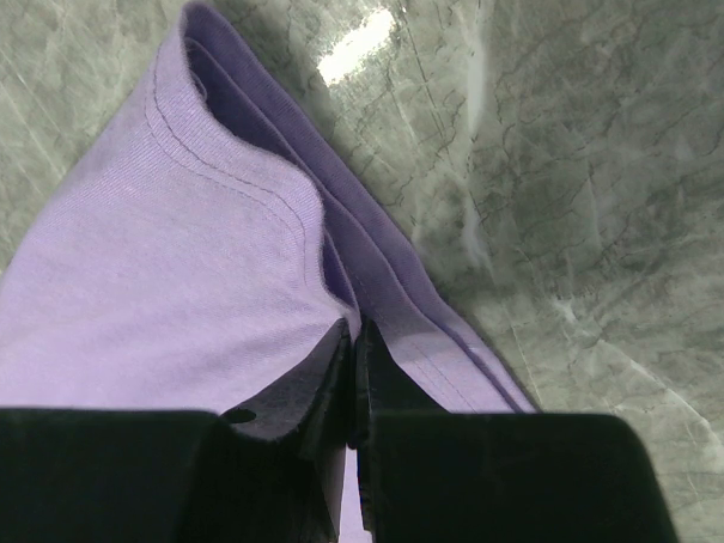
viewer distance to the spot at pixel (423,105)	11.0cm
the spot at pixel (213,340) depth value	18.4cm
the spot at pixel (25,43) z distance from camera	13.7cm
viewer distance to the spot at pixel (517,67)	9.8cm
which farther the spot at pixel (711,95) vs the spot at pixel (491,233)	The spot at pixel (491,233)
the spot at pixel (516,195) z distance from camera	11.5cm
